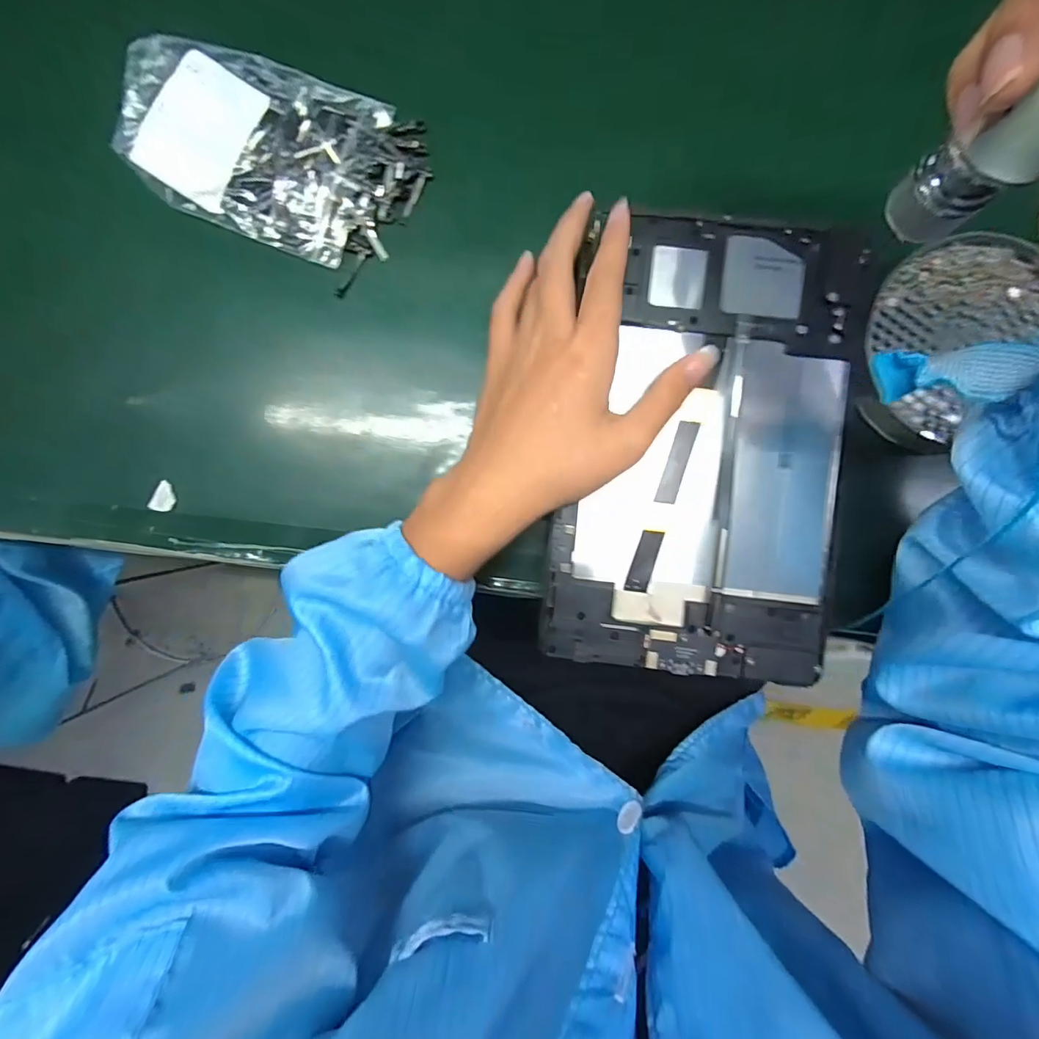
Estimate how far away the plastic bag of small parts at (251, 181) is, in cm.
27.2
